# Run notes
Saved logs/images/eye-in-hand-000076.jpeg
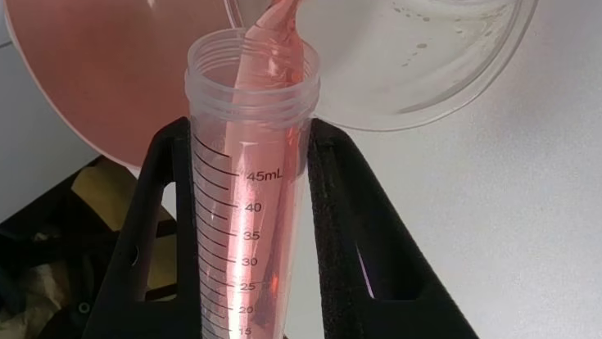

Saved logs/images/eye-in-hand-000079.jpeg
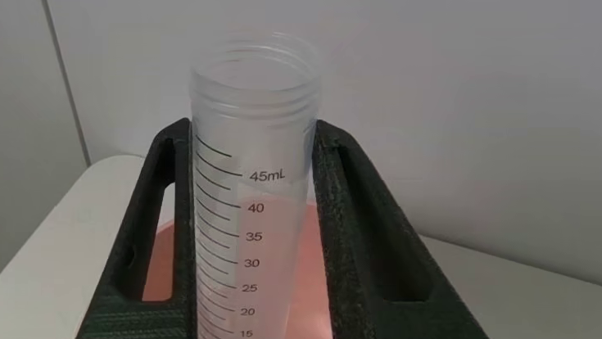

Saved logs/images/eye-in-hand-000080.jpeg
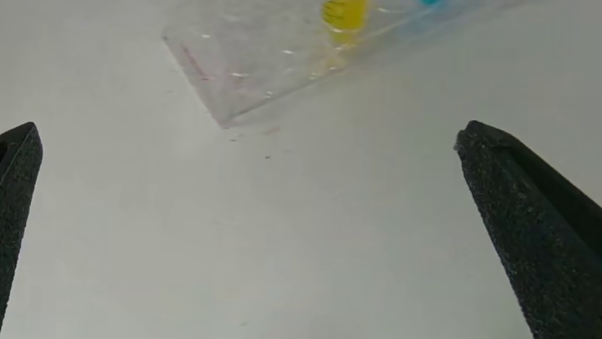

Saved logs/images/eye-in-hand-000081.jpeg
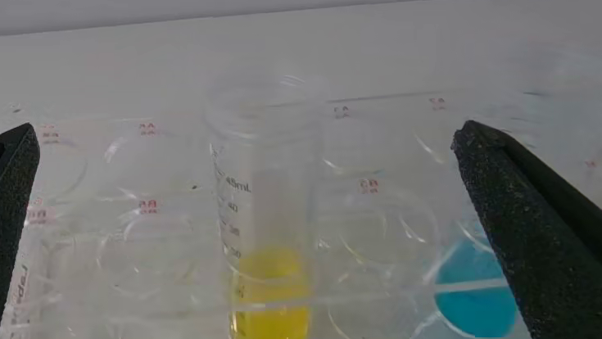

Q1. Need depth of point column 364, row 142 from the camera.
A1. About 300 millimetres from the camera.

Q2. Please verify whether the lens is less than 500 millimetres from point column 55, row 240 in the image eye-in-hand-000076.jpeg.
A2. no

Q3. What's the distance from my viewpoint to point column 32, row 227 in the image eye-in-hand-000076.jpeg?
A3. It's 957 millimetres away.

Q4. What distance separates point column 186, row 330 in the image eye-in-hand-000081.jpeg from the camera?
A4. That's 217 millimetres.

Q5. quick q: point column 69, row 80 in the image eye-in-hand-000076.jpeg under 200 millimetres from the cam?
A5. no

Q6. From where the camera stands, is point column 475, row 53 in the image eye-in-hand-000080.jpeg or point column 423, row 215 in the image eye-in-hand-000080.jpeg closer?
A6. point column 423, row 215 in the image eye-in-hand-000080.jpeg

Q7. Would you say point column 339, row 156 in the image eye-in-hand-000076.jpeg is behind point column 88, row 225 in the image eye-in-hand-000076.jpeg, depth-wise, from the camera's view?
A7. no

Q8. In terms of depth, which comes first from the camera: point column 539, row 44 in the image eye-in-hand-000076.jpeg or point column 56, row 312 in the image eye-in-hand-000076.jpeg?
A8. That's point column 539, row 44 in the image eye-in-hand-000076.jpeg.

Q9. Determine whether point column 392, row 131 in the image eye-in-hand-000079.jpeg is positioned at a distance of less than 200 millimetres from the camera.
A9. no

